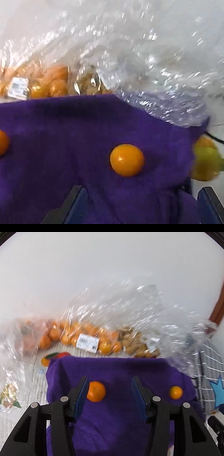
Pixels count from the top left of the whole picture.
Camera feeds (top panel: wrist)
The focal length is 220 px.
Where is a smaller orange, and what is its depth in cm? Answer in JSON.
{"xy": [126, 160], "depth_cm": 21.6}
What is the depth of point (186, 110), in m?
0.242
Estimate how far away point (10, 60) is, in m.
0.347
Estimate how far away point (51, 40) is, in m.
0.342
